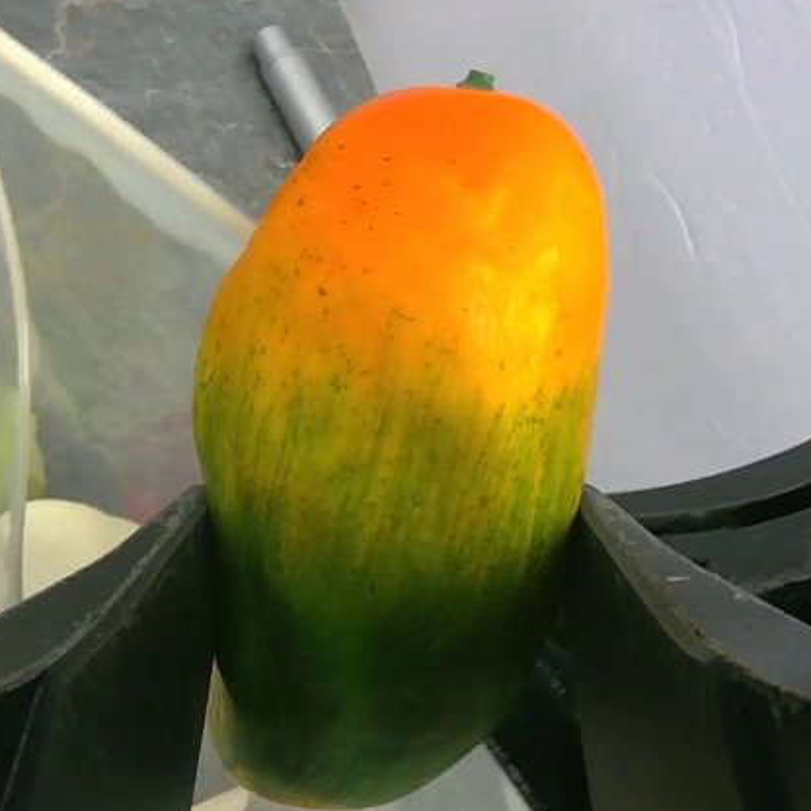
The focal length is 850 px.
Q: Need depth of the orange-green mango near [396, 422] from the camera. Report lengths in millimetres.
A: 107 mm
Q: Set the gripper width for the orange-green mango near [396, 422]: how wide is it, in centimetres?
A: 5.7 cm
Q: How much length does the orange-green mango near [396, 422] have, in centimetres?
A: 11.0 cm
